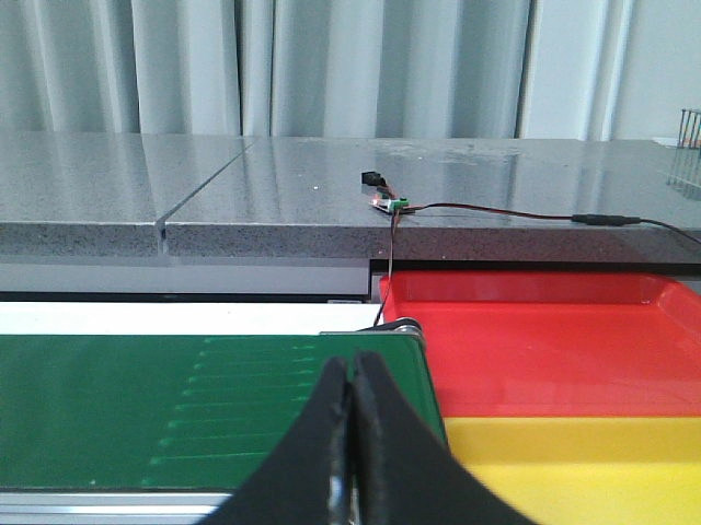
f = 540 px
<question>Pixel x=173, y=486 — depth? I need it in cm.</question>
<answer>26.5 centimeters, roughly.</answer>
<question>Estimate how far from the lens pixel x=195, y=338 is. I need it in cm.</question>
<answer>Its depth is about 39.7 centimeters.</answer>
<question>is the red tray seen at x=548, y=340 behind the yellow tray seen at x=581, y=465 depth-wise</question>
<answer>yes</answer>
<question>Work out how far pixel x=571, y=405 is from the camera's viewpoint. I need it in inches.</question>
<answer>17.2 inches from the camera.</answer>
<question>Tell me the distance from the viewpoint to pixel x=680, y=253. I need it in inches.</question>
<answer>Estimated at 22.8 inches.</answer>
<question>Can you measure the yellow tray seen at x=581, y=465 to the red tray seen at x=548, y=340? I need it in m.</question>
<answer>Approximately 0.176 meters.</answer>
